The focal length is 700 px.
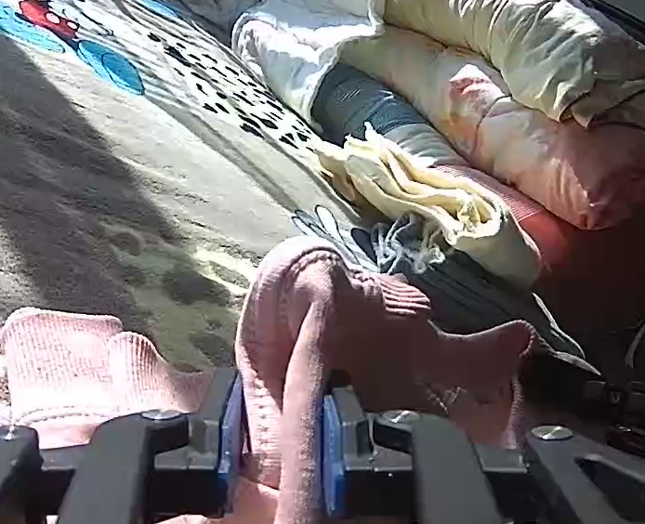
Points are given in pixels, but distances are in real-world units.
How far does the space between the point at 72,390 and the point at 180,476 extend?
4.89 inches

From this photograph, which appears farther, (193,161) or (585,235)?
(585,235)

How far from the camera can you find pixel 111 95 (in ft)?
1.817

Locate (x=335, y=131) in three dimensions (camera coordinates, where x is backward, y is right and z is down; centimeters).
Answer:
(-99.6, 2.0, -18.9)

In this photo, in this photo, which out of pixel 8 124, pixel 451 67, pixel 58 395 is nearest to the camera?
pixel 58 395

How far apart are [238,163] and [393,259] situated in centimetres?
16.8

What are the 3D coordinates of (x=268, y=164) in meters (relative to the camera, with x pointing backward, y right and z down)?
(-0.692, -0.054, -0.098)

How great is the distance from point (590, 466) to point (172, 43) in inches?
36.42

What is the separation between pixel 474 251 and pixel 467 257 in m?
0.018

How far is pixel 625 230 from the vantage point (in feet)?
2.770

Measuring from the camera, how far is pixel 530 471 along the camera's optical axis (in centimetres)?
9.2

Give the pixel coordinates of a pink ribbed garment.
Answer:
(372,319)

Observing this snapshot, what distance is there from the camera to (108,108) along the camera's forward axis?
20.33 inches

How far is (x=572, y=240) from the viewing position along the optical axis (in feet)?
2.655

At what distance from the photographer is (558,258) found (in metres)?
0.801

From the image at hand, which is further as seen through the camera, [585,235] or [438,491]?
[585,235]

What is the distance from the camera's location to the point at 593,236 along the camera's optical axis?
82.0cm

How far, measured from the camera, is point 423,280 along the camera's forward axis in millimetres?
618
